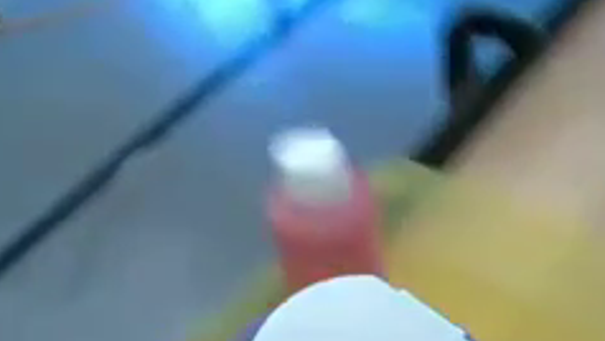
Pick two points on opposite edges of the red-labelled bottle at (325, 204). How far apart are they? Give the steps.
Real size ≈ 4.6 cm
Edges: (271, 216), (372, 194)
Size in pixels = √((372 − 271)² + (216 − 194)²) = 103 px
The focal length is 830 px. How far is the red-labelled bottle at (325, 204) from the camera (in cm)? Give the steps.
Depth = focal length × real size ÷ size in pixels = 830 × 4.6 ÷ 103 = 37.1 cm
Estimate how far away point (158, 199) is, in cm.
195.5
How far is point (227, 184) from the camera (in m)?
1.945
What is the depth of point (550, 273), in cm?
44.5
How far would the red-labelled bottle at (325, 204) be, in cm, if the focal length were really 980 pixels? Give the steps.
Depth = focal length × real size ÷ size in pixels = 980 × 4.6 ÷ 103 = 43.8 cm
